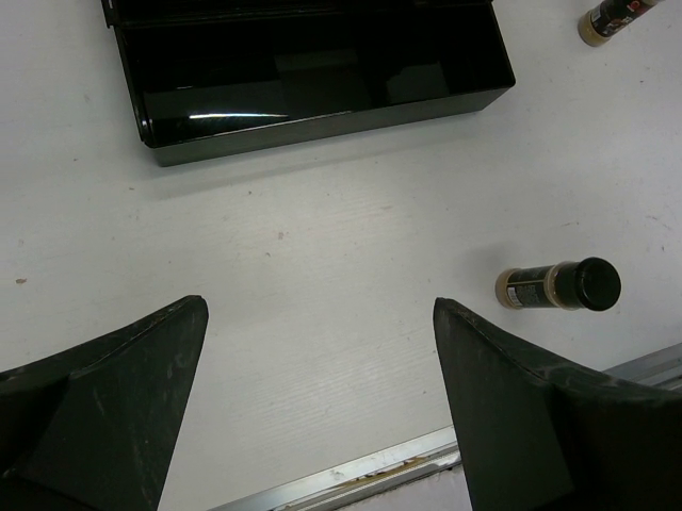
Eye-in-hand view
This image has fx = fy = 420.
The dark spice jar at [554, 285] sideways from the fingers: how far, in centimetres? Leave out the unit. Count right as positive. 18
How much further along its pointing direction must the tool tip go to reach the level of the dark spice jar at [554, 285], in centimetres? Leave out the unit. 11
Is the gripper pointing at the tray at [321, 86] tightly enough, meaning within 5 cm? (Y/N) N.
